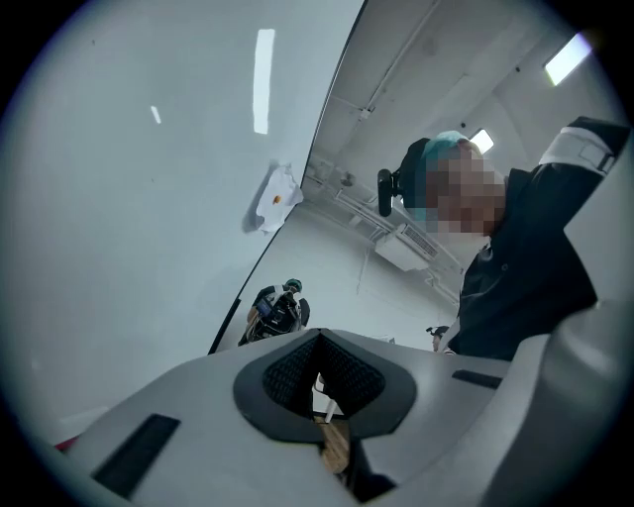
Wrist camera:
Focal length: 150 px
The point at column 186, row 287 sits twenty-two centimetres from the camera.
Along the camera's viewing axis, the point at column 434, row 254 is two hundred twenty-four centimetres out.
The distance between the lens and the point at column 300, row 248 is two hundred thirty-five centimetres.
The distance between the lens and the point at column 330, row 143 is one hundred sixty-three centimetres.
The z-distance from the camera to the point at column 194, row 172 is fourteen centimetres.
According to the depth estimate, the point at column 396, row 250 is two hundred forty-three centimetres from the camera.
